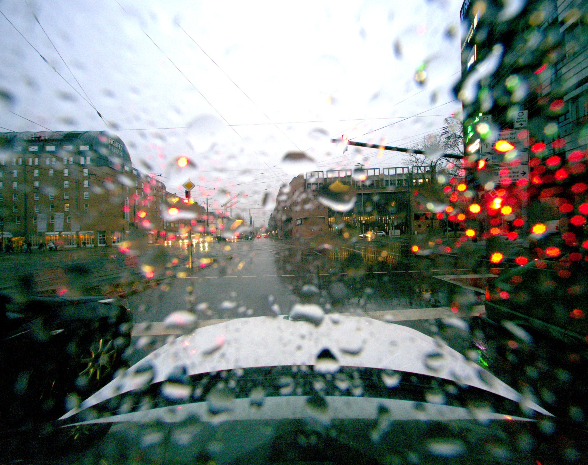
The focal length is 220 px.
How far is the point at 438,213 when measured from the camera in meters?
13.6

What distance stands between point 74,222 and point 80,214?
18.9ft

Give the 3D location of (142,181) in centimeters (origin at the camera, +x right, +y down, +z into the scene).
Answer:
(-685, -217, 969)

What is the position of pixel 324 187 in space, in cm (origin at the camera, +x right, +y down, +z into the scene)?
(802, -1311, 6722)

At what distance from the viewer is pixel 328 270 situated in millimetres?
8691

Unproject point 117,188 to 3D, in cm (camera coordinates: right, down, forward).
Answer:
(-4640, -1080, 5666)

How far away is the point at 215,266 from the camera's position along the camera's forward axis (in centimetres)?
1063

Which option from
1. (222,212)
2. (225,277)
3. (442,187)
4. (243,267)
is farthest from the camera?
(442,187)

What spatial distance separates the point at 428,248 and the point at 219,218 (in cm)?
1703

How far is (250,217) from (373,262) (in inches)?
1283

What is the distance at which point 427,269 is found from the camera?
8612mm

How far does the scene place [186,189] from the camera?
34.5 feet

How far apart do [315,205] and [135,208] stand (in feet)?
174

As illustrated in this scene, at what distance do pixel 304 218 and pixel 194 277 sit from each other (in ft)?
200

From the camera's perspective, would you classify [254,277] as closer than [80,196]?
Yes

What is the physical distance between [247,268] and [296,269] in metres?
2.23

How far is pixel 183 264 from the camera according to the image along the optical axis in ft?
42.0

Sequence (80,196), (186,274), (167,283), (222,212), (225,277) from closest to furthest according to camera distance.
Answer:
(167,283)
(225,277)
(186,274)
(222,212)
(80,196)

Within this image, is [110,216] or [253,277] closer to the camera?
[253,277]

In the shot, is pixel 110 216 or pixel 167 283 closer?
pixel 167 283

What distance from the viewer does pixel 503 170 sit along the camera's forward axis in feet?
39.0

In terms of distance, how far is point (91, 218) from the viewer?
172 feet

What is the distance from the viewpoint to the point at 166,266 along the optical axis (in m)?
12.3
